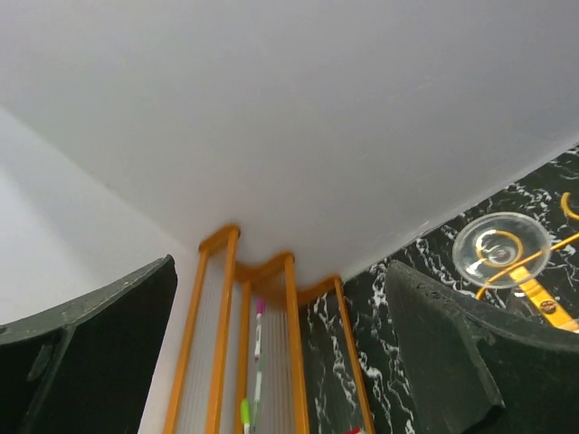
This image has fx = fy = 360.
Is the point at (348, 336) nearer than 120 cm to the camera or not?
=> yes
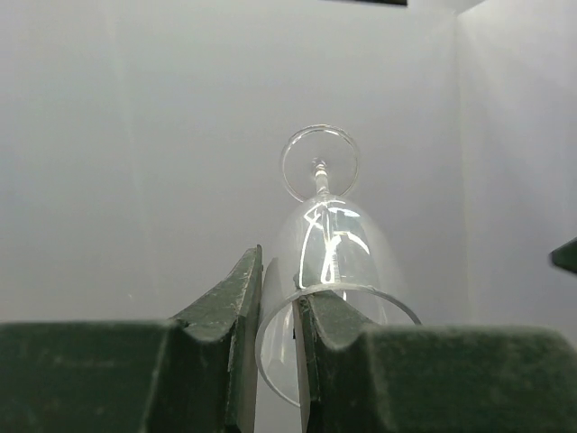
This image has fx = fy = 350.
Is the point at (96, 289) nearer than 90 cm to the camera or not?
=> yes
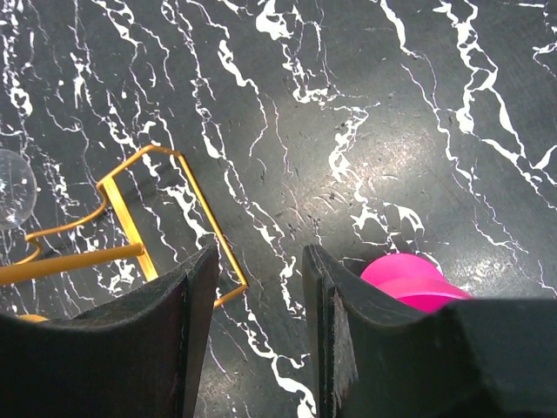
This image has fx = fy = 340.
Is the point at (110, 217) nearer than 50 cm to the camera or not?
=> yes
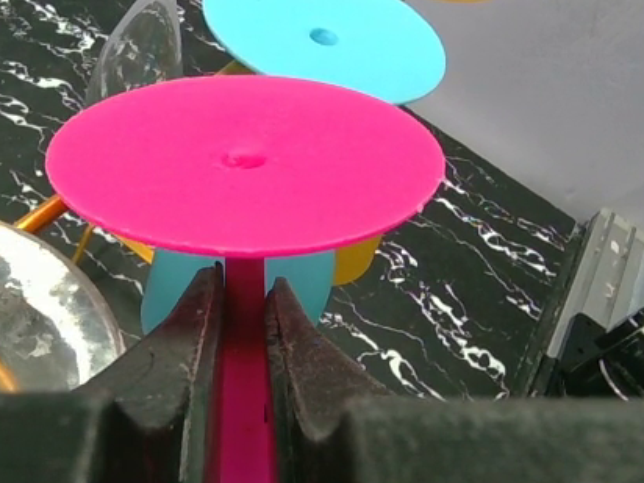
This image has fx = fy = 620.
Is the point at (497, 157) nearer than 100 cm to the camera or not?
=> yes
